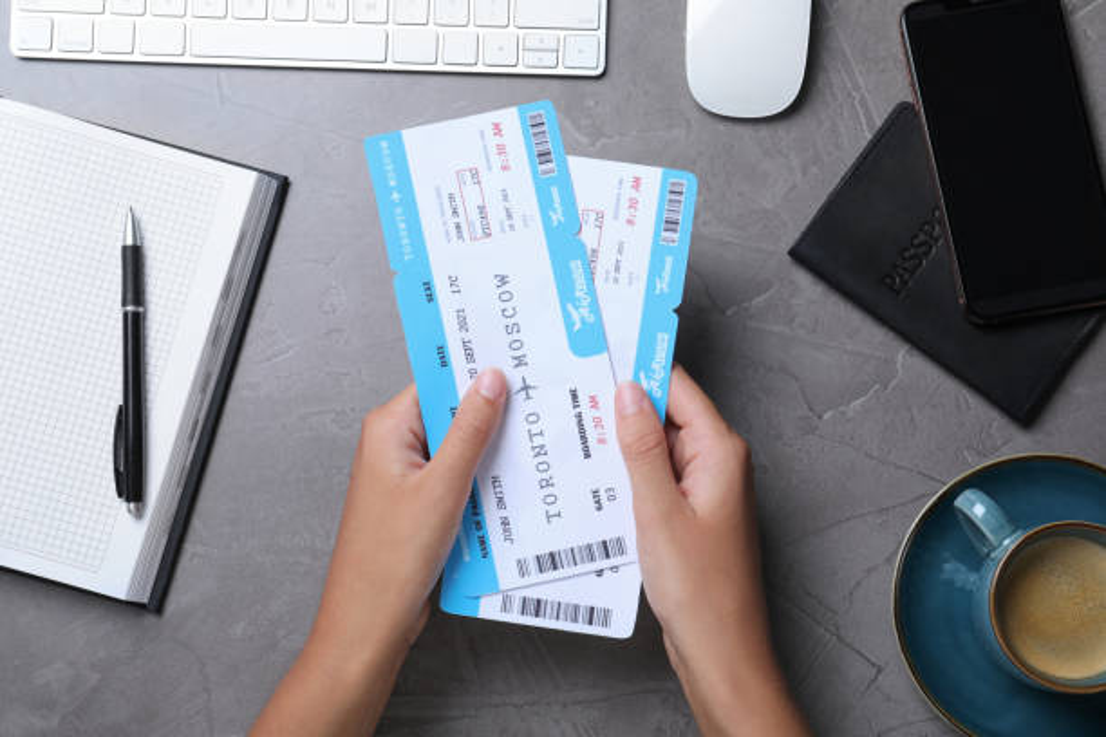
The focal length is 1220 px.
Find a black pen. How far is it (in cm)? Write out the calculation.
Location: (131, 374)
Edge pixels: (131, 212), (134, 515)
Apparent size = √((134 - 131)² + (515 - 212)²) = 303 px
Actual size ≈ 14.0 cm
Distance from the camera = focal length × actual size / apparent size = 1220 × 14.0 / 303 = 56.4 cm
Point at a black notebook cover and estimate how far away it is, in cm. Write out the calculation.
Location: (219, 385)
Edge pixels: (158, 609), (270, 172)
Apparent size = √((270 - 158)² + (609 - 172)²) = 451 px
Actual size ≈ 21.4 cm
Distance from the camera = focal length × actual size / apparent size = 1220 × 21.4 / 451 = 57.9 cm
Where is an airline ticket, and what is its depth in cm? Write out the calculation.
Location: (517, 324)
Edge pixels: (459, 121), (561, 577)
Apparent size = √((561 - 459)² + (577 - 121)²) = 467 px
Actual size ≈ 20.2 cm
Distance from the camera = focal length × actual size / apparent size = 1220 × 20.2 / 467 = 52.8 cm
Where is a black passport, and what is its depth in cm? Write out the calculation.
Location: (920, 277)
Edge pixels: (841, 183), (1043, 403)
Apparent size = √((1043 - 841)² + (403 - 183)²) = 299 px
Actual size ≈ 13.9 cm
Distance from the camera = focal length × actual size / apparent size = 1220 × 13.9 / 299 = 56.7 cm
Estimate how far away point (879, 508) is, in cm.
57.9
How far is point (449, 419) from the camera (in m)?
0.534
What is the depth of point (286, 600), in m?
0.583
